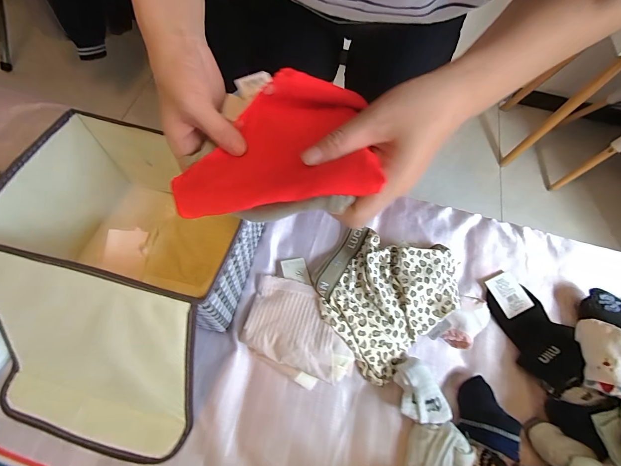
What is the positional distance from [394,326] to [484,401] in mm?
145

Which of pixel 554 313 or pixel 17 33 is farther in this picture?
pixel 17 33

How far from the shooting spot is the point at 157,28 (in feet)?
0.793

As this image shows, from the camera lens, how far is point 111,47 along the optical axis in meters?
1.242

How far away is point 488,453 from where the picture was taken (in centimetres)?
37.2

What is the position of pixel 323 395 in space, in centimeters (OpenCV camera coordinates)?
(1.7, 22.1, 40.2)

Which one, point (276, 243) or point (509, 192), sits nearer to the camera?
point (276, 243)

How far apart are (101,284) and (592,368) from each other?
1.881 feet

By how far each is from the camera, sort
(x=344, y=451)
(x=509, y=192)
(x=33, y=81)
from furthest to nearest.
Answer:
(x=33, y=81) > (x=509, y=192) > (x=344, y=451)

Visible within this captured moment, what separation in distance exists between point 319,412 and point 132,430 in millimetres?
233

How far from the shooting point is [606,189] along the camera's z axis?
114.7 centimetres

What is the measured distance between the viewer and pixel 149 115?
1.282 metres

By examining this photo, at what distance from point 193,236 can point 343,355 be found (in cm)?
26.1

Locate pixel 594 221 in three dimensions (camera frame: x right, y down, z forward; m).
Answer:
(1.083, -0.043, 1.147)

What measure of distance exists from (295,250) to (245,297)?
10.9 centimetres

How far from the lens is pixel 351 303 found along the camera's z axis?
420 millimetres

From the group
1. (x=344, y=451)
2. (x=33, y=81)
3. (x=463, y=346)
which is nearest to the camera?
(x=344, y=451)

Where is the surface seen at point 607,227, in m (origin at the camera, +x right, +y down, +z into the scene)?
(1.121, -0.018, 1.137)

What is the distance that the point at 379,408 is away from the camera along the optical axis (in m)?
0.396

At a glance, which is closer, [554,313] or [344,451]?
[344,451]

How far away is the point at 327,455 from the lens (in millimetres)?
374

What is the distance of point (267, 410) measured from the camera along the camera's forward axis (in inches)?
15.33

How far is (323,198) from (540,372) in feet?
1.419
